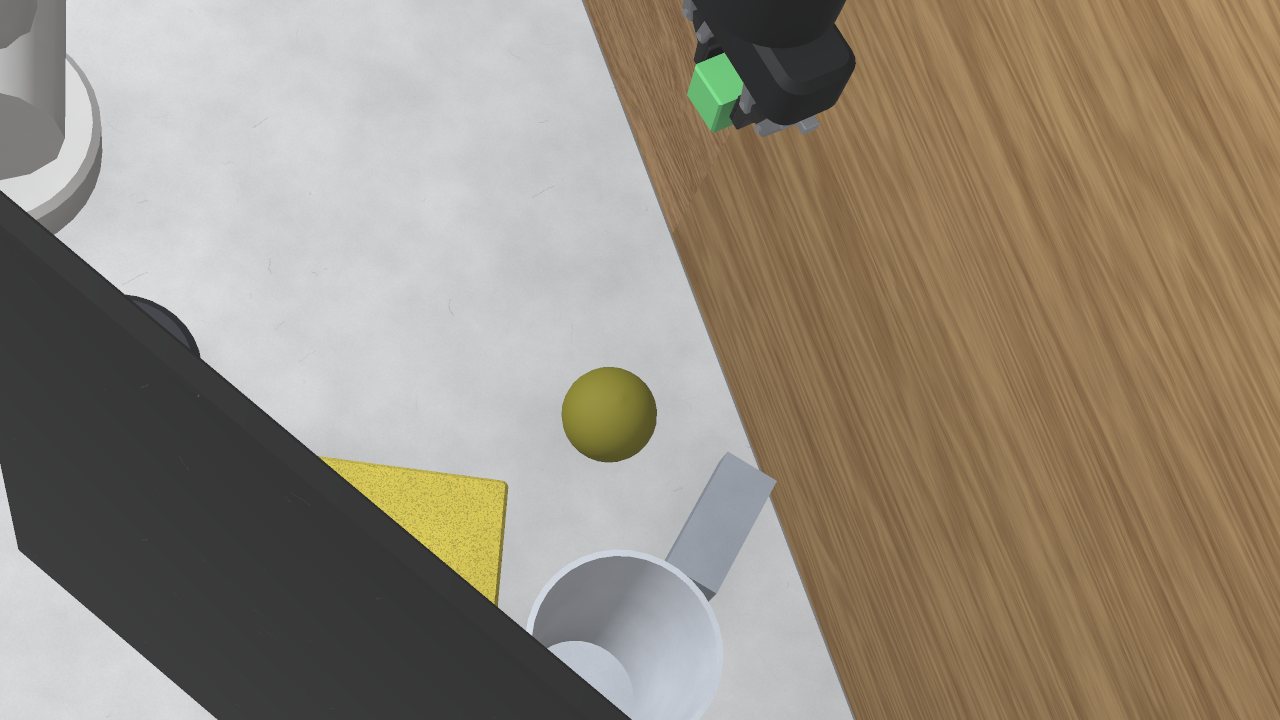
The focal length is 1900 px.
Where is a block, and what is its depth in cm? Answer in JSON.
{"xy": [720, 523], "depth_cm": 97.5}
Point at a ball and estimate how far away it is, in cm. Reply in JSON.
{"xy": [609, 414], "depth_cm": 95.0}
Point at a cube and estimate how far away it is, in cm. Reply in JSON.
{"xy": [715, 91], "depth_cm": 97.4}
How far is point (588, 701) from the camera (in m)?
0.455
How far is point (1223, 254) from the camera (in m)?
1.168
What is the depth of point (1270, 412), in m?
1.161
